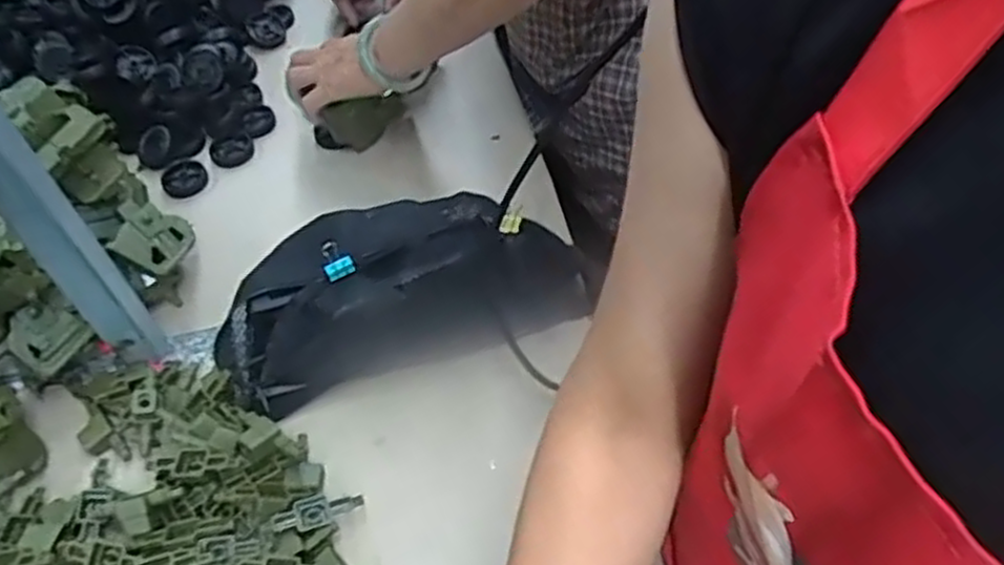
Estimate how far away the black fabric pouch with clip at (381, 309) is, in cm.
65.8
